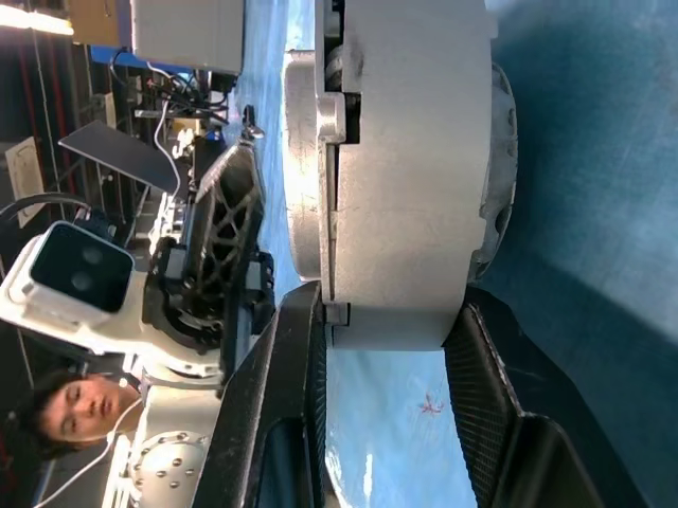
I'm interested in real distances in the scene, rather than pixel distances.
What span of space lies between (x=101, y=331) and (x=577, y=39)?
0.20 meters

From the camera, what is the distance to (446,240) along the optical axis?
71 mm

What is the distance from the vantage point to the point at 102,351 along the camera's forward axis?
194mm

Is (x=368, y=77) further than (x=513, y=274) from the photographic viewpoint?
No

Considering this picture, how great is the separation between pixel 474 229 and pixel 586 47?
50 millimetres

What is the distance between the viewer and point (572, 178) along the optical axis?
0.09 metres

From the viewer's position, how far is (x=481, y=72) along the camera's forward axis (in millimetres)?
67

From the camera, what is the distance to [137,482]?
24.2 centimetres

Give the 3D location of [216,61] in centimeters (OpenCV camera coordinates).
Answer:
(-18.7, -30.7, 64.6)

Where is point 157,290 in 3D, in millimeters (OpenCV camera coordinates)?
(-79, 15, 184)

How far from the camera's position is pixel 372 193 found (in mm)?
69

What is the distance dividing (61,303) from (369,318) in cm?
15.5

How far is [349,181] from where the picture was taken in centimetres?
6.9

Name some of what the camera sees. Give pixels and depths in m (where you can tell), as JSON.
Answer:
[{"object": "housing", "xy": [408, 213], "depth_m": 0.070}, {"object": "person", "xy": [74, 407]}, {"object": "lid", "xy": [302, 159], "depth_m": 0.078}]

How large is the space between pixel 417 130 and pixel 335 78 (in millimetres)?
17

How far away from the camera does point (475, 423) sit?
0.07m

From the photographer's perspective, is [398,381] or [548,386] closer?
[548,386]
